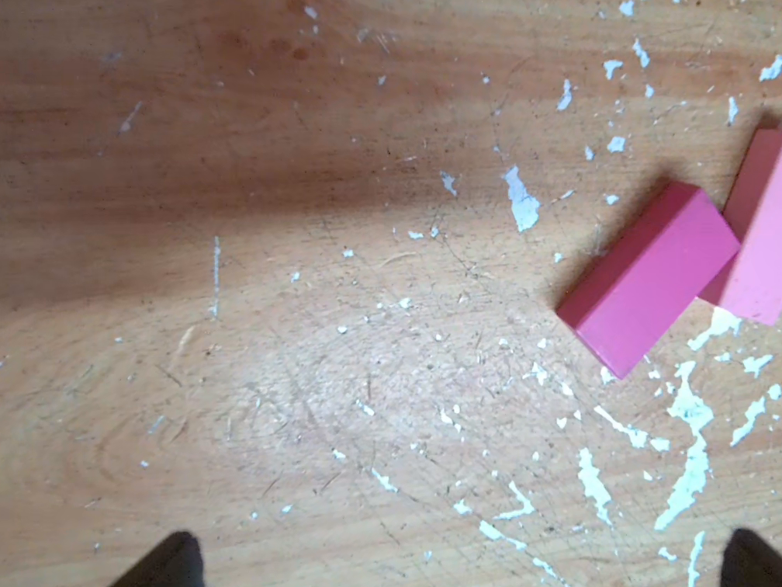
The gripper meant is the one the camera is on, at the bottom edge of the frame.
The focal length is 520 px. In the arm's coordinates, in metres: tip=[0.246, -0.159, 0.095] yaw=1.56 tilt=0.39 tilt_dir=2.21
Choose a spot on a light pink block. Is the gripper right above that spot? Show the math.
Light pink block: at (775, 227)
Going straight down, the gripper lands at: (384, 374)
Error right in the picture ~ 0.133 m
Error up in the picture ~ 0.040 m
Picture right, in the arm's axes = (cos(yaw), sin(yaw)) = (cos(1.56), sin(1.56)) = (0.011, 1.000)
Picture up, in the arm's axes = (-sin(yaw), cos(yaw)) = (-1.000, 0.011)
Move = error right * picture right + error up * picture up = 0.133 * (0.011, 1.000) + 0.040 * (-1.000, 0.011) = (-0.039, 0.133) m
Target = tip + move = (0.246, -0.159) + (-0.039, 0.133) = (0.207, -0.026) m
Distance to move = sqrt((-0.039)**2 + 0.133**2) = 0.139 m
Lined up (within 0.02 m)? 0.139 >= 0.02, so no
